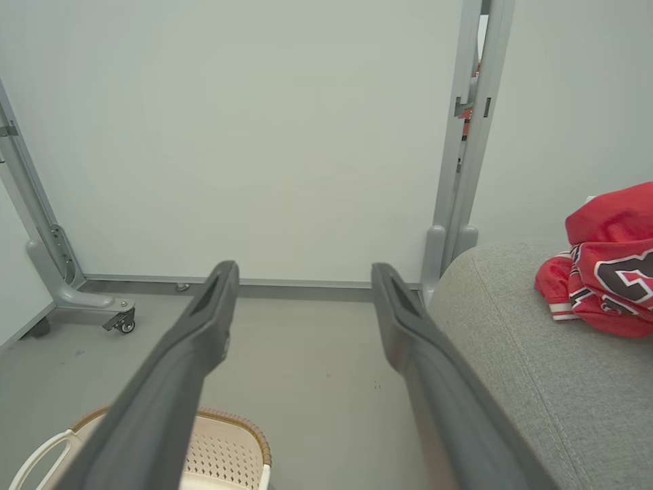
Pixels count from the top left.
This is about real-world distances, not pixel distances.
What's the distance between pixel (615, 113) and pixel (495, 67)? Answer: 9.0 inches.
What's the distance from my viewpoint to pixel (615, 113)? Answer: 24.2 inches.
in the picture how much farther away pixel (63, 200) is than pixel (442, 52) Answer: 6.2 inches.
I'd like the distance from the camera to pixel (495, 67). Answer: 23.4 inches.
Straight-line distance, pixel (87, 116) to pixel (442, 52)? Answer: 27.9 inches.
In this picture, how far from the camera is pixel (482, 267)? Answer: 17.2 inches.
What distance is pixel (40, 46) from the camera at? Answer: 22.9 inches.
